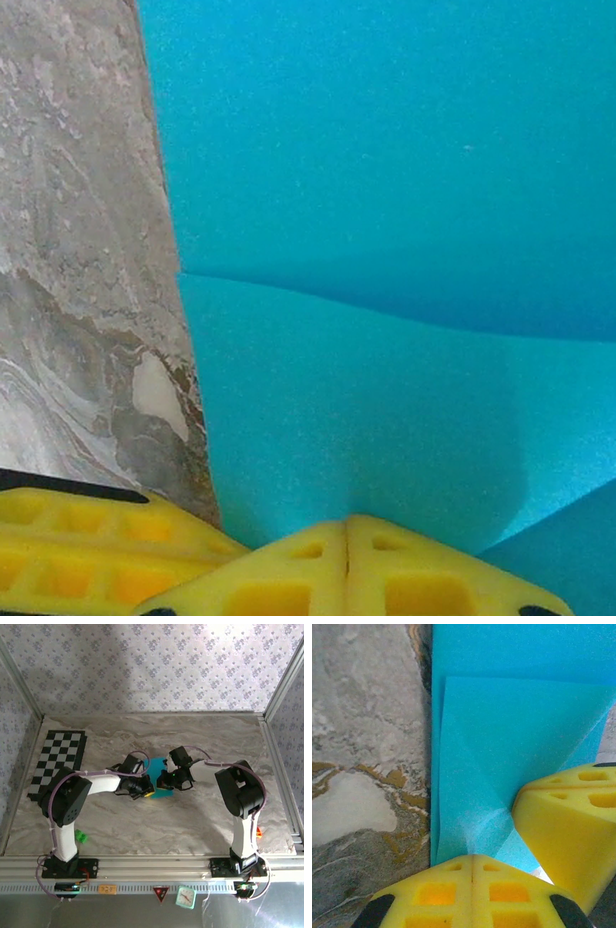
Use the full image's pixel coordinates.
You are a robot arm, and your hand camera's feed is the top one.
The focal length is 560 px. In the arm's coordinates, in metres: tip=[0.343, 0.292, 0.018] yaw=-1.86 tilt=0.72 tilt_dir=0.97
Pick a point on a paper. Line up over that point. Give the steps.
Paper: pixel (454, 205)
Where the gripper would land: (353, 541)
Gap right in the picture ≈ 0.018 m
Gap up in the picture ≈ 0.055 m
Picture right, in the arm's axes = (cos(yaw), sin(yaw)) = (cos(-1.86), sin(-1.86)) = (-0.285, -0.958)
Picture up, in the arm's axes = (-sin(yaw), cos(yaw)) = (0.958, -0.285)
Move = gap right × picture right + gap up × picture up = 0.018 × (-0.285, -0.958) + 0.055 × (0.958, -0.285) = (0.048, -0.033) m
New position = tip + move = (0.343, 0.292) + (0.048, -0.033) = (0.391, 0.259) m
Length of the move = √(0.048² + (-0.033)²) = 0.058 m
Already lined up (within 0.02 m)? 0.058 ≥ 0.02, so no
